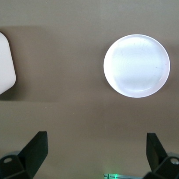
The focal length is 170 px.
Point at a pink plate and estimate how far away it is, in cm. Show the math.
Location: (136, 65)
Edges: (103, 66), (170, 66)
Size in pixels = 170 − 103 = 67 px
Physical size ≈ 18.5 cm
Distance = focal length × physical size ÷ size in pixels = 170 × 18.5 ÷ 67 = 46.9 cm
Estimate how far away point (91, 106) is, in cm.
55.9
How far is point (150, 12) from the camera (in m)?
0.44
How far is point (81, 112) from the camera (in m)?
0.57
